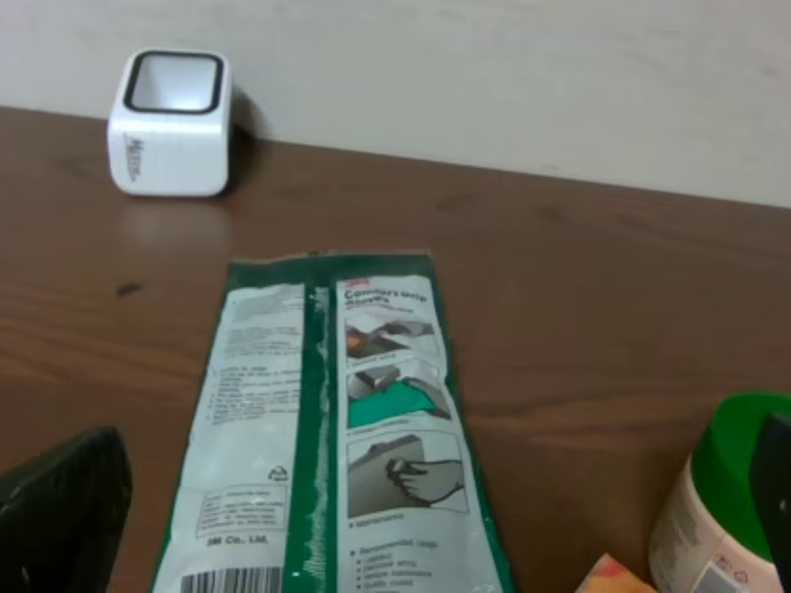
Find the left/right offset of the white barcode scanner at (166, 130) relative to the tips of the gripper. Answer in centimetres. Reply in plain English. -> Just about 20.5 centimetres to the left.
would 22 centimetres of forward travel leave the gripper short of the white barcode scanner at (166, 130)
Yes or no? -> yes
